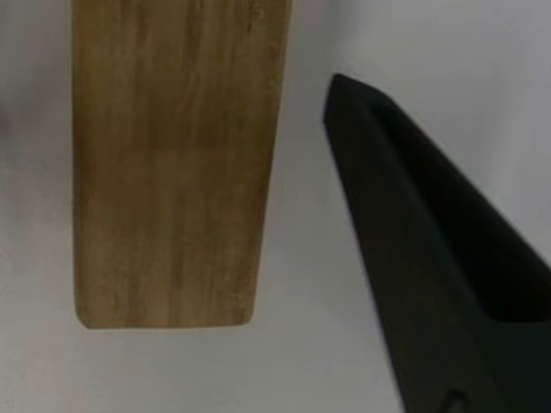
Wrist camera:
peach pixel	Not in frame
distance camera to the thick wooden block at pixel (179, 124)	11 centimeters
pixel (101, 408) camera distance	16 centimeters
